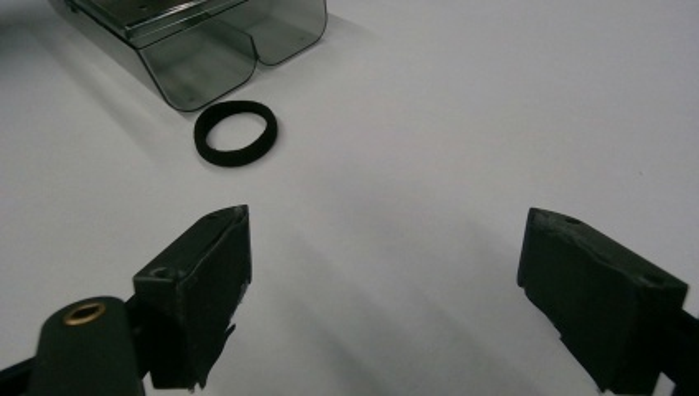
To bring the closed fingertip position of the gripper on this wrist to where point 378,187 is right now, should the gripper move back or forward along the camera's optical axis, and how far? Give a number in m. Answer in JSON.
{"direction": "forward", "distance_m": 0.051}

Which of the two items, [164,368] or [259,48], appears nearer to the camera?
[164,368]

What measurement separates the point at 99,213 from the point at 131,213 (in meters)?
0.016

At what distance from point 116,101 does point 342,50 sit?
147 millimetres

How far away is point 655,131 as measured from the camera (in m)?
0.174

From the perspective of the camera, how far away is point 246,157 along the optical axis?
0.577 feet

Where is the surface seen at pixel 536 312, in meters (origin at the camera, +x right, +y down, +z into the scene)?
(0.065, 0.040, 0.123)

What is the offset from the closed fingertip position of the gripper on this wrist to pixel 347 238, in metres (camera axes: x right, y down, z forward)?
(-0.010, 0.010, 0.035)

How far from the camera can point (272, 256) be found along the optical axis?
0.145m

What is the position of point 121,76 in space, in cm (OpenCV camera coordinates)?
(-15.3, -8.1, 23.9)

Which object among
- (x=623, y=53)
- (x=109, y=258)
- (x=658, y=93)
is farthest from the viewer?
(x=623, y=53)

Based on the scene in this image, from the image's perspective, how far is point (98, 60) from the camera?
25.6cm

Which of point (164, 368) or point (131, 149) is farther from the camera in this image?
point (131, 149)

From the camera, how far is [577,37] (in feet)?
0.759

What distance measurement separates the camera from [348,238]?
14.8 centimetres

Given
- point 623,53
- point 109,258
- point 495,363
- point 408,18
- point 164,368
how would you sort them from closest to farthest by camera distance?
point 164,368
point 495,363
point 109,258
point 623,53
point 408,18

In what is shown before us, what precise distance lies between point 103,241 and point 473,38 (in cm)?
24.3

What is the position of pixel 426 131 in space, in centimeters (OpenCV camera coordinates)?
(4.0, -3.4, 18.5)

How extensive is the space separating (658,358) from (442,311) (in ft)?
0.222

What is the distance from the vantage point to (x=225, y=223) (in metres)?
0.082

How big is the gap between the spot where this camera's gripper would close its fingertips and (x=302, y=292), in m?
0.045

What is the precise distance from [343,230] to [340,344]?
4.6cm

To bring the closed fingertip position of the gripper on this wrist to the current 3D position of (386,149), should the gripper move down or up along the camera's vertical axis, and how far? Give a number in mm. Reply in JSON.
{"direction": "up", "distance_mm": 31}

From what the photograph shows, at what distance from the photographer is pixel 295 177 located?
0.171 m

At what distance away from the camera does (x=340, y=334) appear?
124mm

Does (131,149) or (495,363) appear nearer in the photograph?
(495,363)

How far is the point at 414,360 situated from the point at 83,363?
0.095 metres
